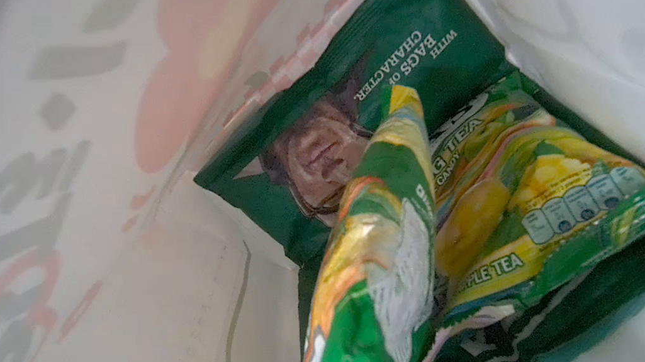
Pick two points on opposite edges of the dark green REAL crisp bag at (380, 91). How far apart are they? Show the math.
Actual size ≈ 18.4 cm
Edges: (260, 227), (463, 0)
Size in pixels = √((463 - 260)² + (227 - 0)²) = 305 px
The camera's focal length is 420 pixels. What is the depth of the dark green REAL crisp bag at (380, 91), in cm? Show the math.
Distance from the camera = focal length · actual size / size in pixels = 420 · 18.4 / 305 = 25.3 cm
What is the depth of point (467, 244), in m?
0.219
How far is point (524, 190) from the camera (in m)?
0.200
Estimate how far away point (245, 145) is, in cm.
27.4
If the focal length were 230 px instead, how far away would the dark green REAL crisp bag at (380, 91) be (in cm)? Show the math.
Distance from the camera = focal length · actual size / size in pixels = 230 · 18.4 / 305 = 13.9 cm
